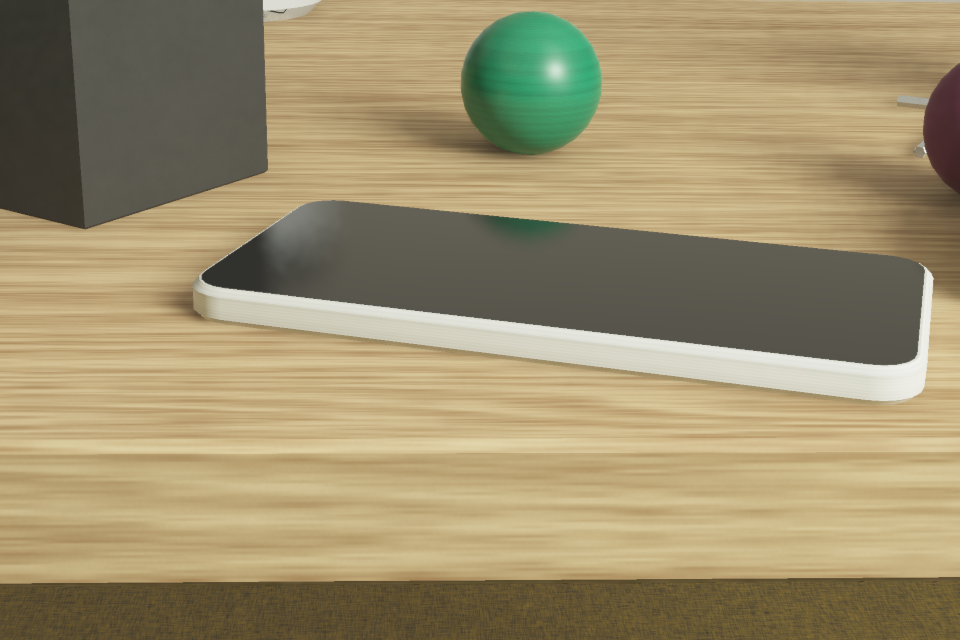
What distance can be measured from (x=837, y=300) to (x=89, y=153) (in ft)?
0.616

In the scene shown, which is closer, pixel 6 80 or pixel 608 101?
pixel 6 80

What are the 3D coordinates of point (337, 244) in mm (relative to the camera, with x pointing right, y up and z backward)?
(-33, 17, -363)

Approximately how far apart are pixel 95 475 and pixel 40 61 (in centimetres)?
14.8

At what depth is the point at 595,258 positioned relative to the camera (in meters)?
0.357

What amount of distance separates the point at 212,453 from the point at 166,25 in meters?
0.165

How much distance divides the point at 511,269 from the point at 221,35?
0.127 metres

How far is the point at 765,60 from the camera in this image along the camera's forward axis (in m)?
0.629

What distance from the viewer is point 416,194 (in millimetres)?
435

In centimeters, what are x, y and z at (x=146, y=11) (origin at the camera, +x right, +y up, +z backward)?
(-8.5, 7.9, -40.0)

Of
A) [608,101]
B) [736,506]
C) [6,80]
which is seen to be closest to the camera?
[736,506]

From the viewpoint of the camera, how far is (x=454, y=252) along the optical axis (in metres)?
0.359

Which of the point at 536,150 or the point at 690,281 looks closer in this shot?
the point at 690,281

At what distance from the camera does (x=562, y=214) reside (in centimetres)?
41.9

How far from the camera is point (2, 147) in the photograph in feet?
1.332

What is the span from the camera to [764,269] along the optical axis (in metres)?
0.352

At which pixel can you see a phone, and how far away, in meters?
(586,298), 0.331 meters

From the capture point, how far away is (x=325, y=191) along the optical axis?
1.431 feet
